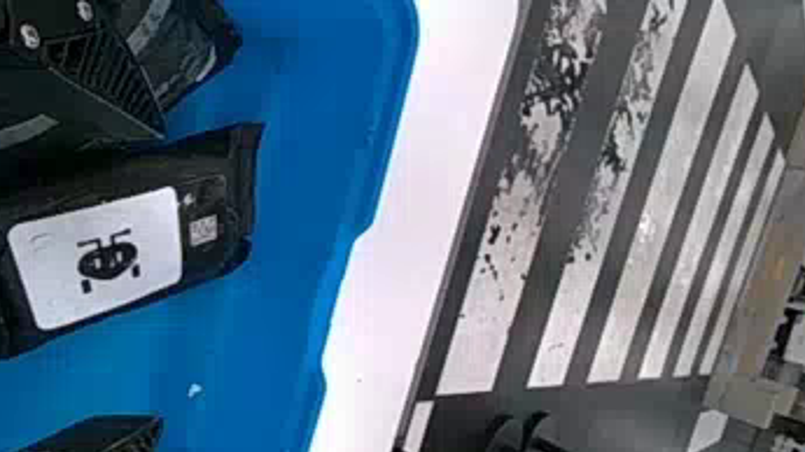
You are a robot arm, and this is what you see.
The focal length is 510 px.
Input: What width must the gripper clear to close on the white label at [99, 255], in m? Round it. Digits only.
Output: 0.07
